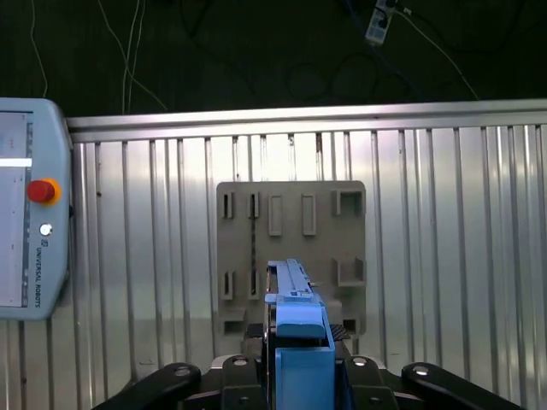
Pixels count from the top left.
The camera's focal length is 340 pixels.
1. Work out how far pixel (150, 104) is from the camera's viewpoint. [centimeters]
Its depth is about 133.3 centimeters.
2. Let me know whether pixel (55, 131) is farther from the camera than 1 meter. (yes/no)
no
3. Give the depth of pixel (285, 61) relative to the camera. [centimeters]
Depth: 132.7 centimeters.
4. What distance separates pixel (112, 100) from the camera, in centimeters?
About 133.5 centimeters.
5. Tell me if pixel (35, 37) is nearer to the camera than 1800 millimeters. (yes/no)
yes
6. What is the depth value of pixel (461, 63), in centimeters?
About 132.6 centimeters.
